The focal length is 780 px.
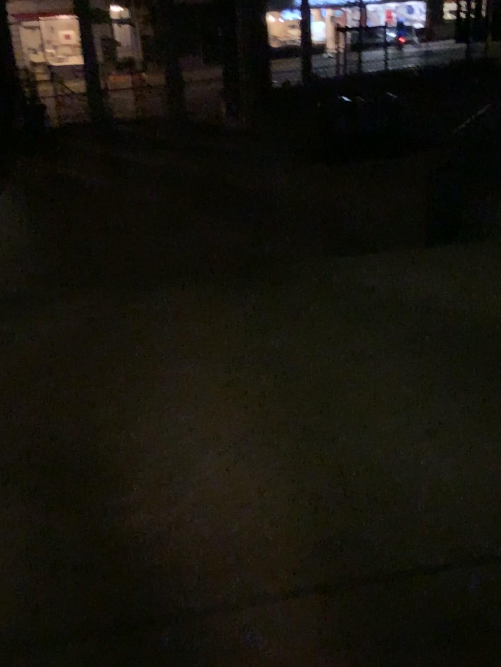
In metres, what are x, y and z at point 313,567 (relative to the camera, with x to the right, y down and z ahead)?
(0.17, 0.63, 2.12)

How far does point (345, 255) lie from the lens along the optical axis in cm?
439

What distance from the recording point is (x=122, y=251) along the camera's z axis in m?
4.72

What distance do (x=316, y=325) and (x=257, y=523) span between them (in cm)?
139

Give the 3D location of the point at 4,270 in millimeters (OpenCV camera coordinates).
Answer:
(-1399, -362, 4491)

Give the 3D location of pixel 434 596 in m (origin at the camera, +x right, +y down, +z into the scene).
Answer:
(0.47, 0.67, 1.99)

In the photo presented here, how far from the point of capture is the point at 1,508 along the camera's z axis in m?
2.46

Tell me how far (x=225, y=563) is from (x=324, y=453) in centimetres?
60

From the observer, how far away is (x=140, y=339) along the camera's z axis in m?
3.52

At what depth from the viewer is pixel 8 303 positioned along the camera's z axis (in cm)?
400

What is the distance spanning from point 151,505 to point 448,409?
3.67 ft

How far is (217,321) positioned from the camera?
12.0 ft

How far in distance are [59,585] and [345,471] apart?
3.07ft

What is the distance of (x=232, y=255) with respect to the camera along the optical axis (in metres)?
4.53

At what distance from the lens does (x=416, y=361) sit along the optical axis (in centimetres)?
315

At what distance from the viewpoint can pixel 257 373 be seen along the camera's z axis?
3165 millimetres

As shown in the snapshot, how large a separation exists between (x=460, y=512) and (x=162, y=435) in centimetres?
107
